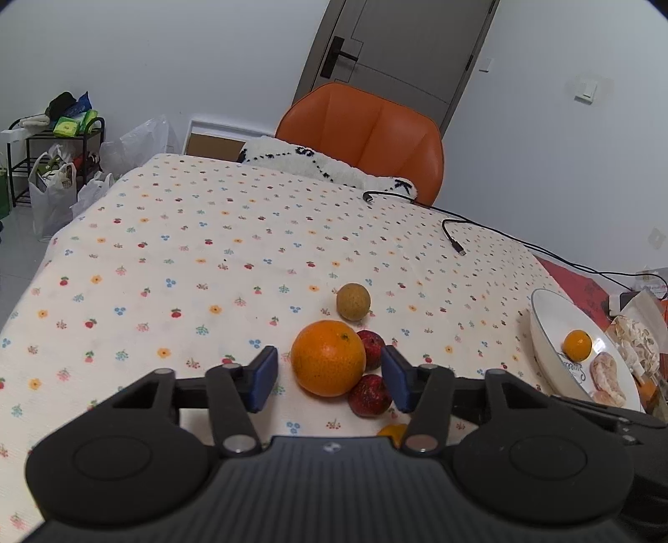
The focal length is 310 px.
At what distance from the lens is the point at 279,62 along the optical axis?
1238 mm

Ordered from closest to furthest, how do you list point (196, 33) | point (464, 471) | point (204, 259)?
point (464, 471) < point (204, 259) < point (196, 33)

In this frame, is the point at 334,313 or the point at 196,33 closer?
the point at 334,313

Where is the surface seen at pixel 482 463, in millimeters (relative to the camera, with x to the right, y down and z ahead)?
(30, 37, 49)

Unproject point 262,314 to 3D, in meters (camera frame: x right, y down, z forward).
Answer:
(-0.046, 0.023, 0.201)

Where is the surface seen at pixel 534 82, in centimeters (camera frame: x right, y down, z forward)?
(91.7, -89.3, 96.9)

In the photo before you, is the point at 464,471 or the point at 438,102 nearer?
the point at 464,471

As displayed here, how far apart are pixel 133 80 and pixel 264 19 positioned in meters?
0.720

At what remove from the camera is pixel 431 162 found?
2.536ft

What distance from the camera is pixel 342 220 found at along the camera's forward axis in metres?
0.358

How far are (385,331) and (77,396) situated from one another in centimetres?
20.6

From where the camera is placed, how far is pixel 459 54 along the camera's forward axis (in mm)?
1305

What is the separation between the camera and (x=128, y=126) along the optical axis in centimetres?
123.1

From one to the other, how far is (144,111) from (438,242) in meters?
1.591

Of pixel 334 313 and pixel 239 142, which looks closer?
pixel 334 313

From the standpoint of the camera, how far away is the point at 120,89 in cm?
108.8

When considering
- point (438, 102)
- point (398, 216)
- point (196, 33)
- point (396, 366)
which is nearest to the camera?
point (396, 366)

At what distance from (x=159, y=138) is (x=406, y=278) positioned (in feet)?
4.420

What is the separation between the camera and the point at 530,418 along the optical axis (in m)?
0.060

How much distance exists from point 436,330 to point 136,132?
144.7 cm

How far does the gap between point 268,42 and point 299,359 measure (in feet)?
5.172

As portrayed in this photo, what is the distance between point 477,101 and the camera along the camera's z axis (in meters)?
1.339

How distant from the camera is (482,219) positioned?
1304mm
